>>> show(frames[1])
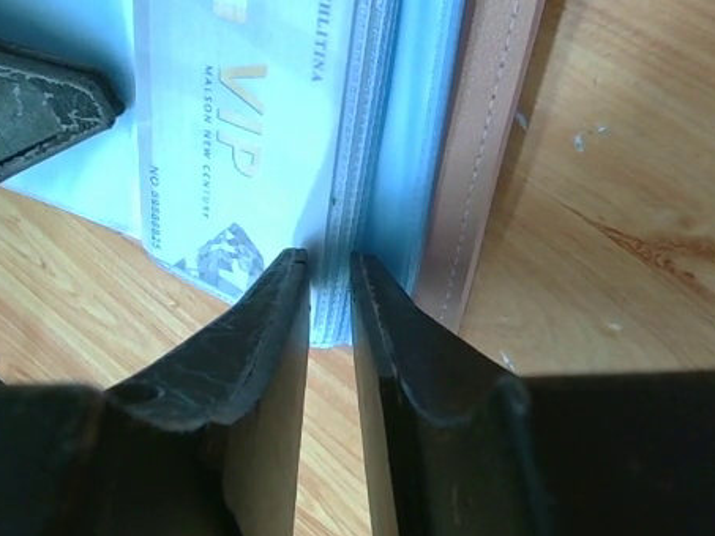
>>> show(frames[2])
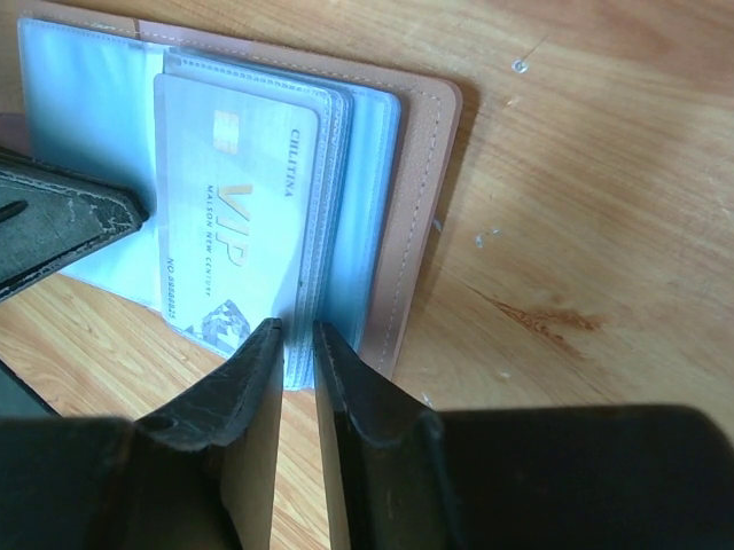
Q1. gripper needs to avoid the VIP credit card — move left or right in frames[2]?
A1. right

